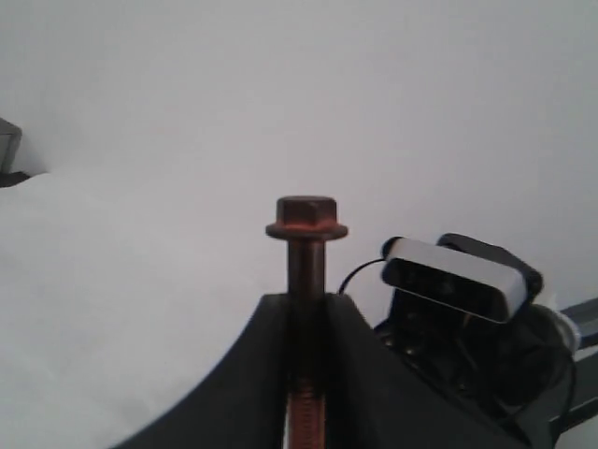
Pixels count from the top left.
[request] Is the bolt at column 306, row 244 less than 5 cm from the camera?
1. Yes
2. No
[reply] 2.
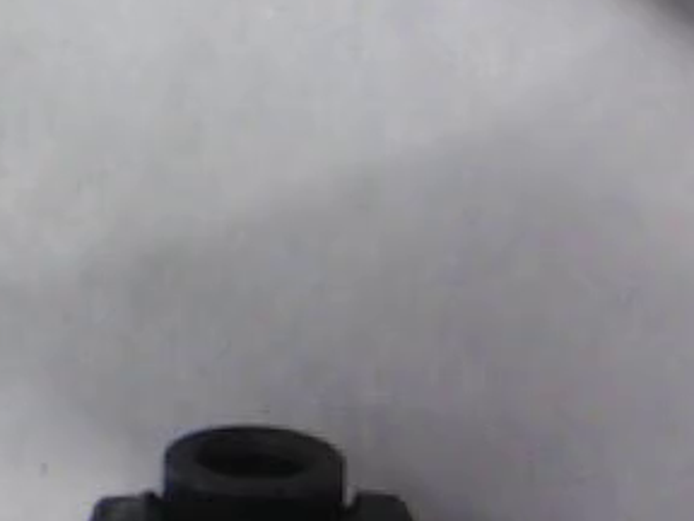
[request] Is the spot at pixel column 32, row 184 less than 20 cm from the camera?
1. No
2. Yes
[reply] 2.
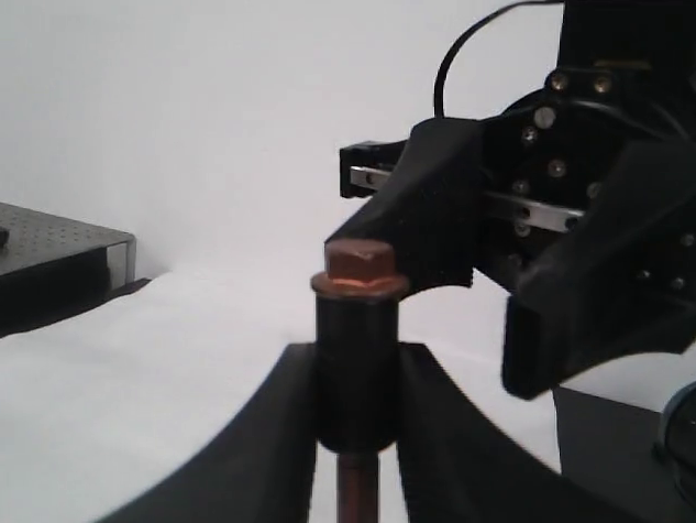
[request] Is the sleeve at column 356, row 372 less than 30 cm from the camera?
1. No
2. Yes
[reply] 2.
